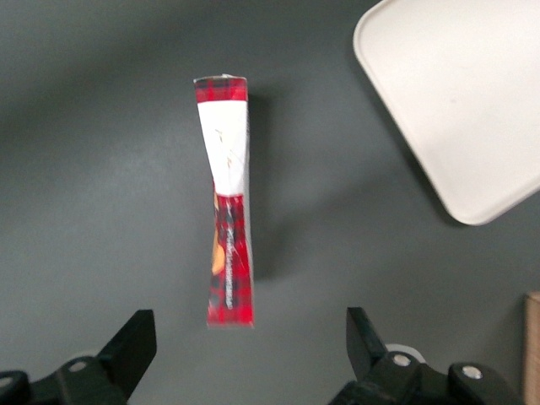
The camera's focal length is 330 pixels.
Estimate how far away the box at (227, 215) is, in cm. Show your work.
Actual size ≈ 20.6 cm
Opposite edges: (220, 75), (234, 324)
Size in the image = √((234 − 220)² + (324 − 75)²) = 249 px
Distance from the camera = focal length × actual size / size in the image = 330 × 20.6 / 249 = 27.3 cm
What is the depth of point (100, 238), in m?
0.371
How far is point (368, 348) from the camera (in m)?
0.113
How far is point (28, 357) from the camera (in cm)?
39.4
